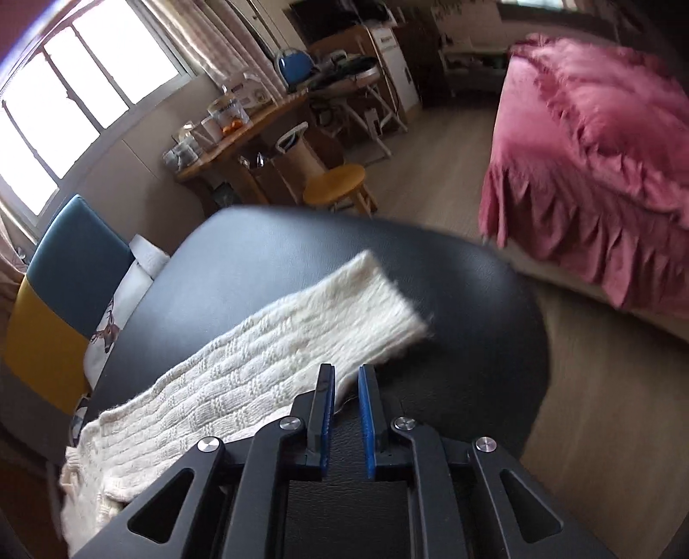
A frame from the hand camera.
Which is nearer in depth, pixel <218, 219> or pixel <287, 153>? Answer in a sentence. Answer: The nearer to the camera, of pixel <218, 219> and pixel <287, 153>, is pixel <218, 219>.
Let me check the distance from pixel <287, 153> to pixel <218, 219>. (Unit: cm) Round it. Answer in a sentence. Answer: Taking depth into account, pixel <287, 153> and pixel <218, 219> are 58 cm apart.
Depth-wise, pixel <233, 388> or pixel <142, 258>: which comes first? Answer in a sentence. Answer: In the comparison between pixel <233, 388> and pixel <142, 258>, the closer to the camera is pixel <233, 388>.
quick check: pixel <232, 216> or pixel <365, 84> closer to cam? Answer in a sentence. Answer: Pixel <232, 216> and pixel <365, 84> differ in depth, and the closer of them is pixel <232, 216>.
